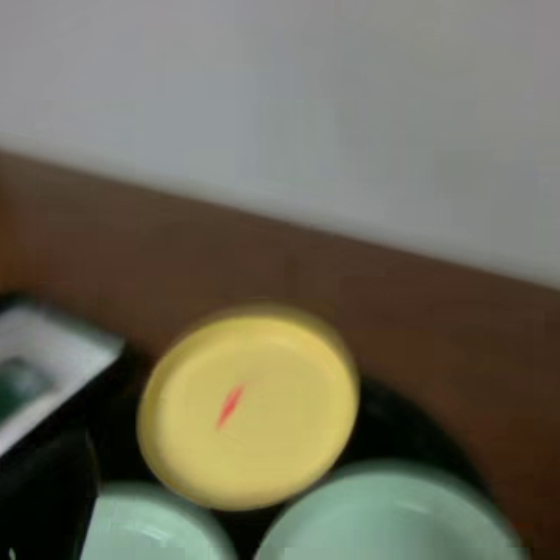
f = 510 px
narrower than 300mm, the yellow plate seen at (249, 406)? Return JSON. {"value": true}
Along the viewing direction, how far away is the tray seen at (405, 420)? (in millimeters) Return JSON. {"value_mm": 452}
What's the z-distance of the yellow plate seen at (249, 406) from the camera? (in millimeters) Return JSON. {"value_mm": 447}
